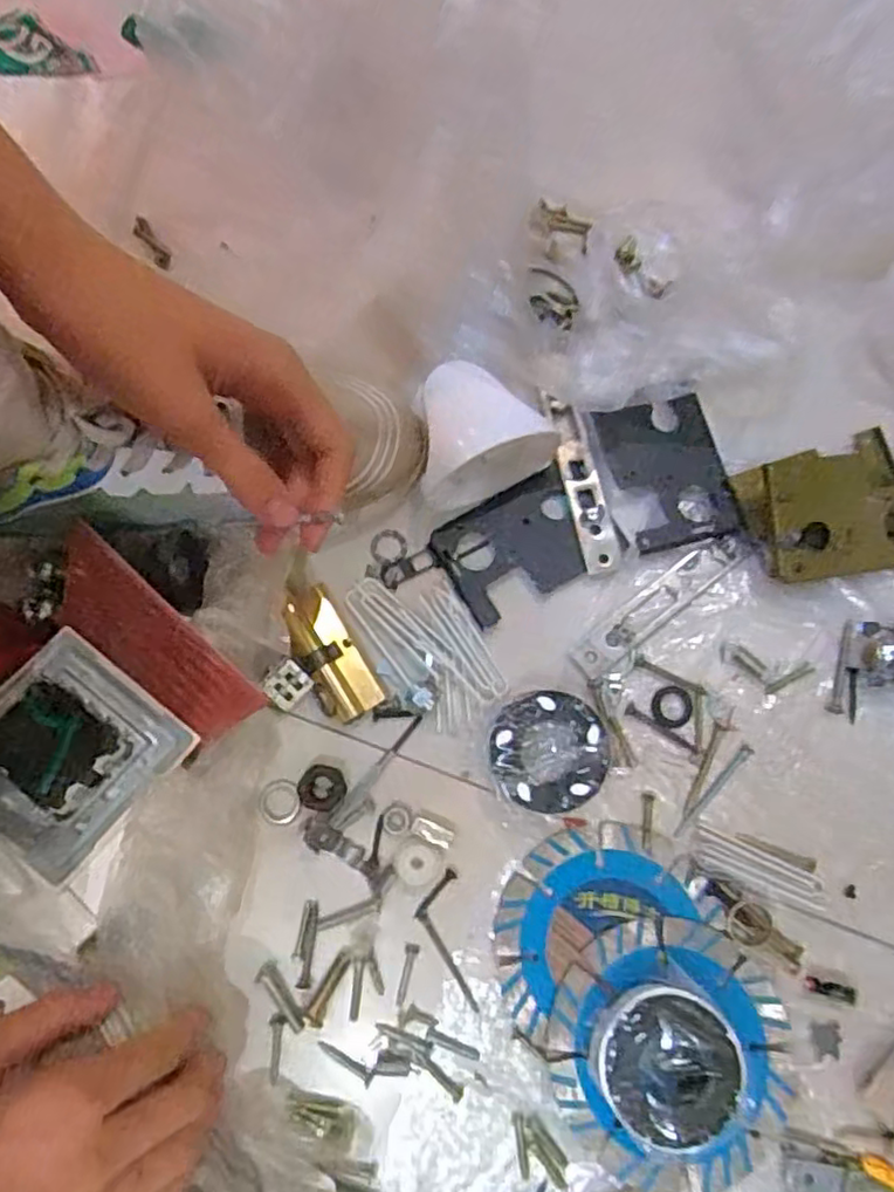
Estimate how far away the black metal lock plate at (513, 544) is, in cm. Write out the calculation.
Edges: (436, 566), (565, 494)
Actual span ≈ 7.8 cm
Span in the image = √((565 − 436)² + (566 − 494)²) = 148 px
Focal length ≈ 750 px
Distance from the camera = focal length × actual span / span in the image = 750 × 7.8 / 148 = 39.5 cm
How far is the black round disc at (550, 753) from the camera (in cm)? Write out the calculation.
Edges: (549, 690), (550, 817)
Actual span ≈ 6.2 cm
Span in the image = √((550 − 549)² + (817 − 690)²) = 127 px
Distance from the camera = focal length × actual span / span in the image = 750 × 6.2 / 127 = 36.6 cm
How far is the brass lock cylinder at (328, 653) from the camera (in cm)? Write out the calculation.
Edges: (287, 589), (361, 717)
Actual span ≈ 7.5 cm
Span in the image = √((361 − 287)² + (717 − 589)²) = 148 px
Distance from the camera = focal length × actual span / span in the image = 750 × 7.5 / 148 = 38.0 cm
